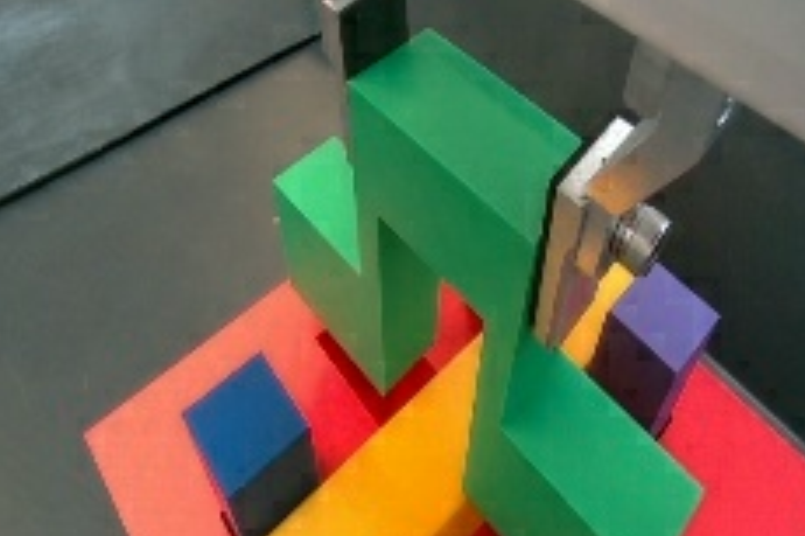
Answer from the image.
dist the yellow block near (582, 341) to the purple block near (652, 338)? 3.7 centimeters
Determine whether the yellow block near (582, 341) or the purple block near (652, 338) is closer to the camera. the purple block
